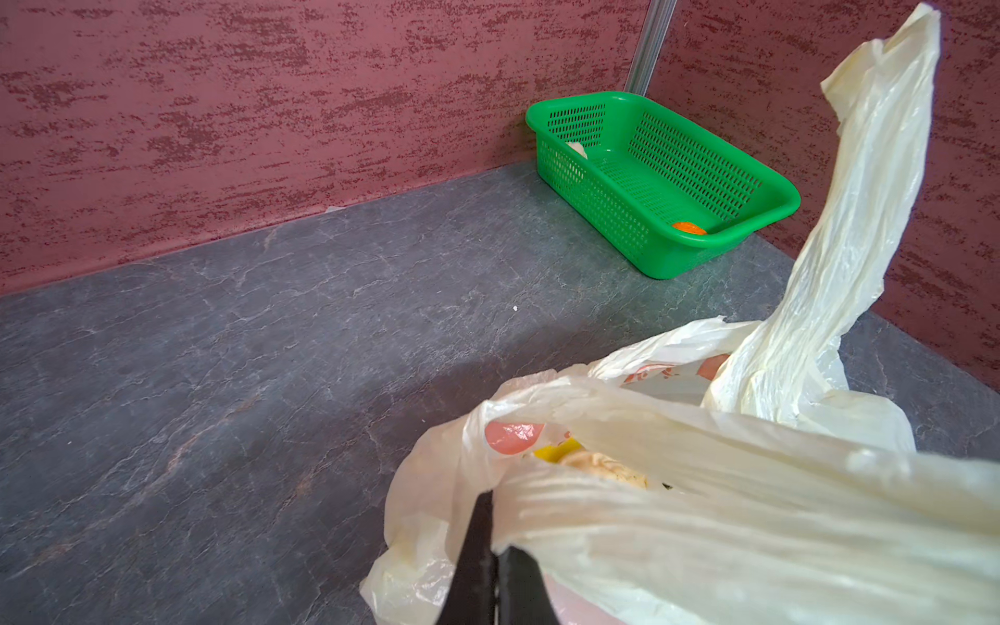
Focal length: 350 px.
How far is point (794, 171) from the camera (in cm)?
57.2
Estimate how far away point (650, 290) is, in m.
0.482
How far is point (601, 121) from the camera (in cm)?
66.9
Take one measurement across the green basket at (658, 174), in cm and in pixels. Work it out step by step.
True size ≈ 36.4 cm
Opposite edges: (528, 111), (741, 241)
Apparent size = √((741 − 528)² + (241 − 111)²) = 250 px
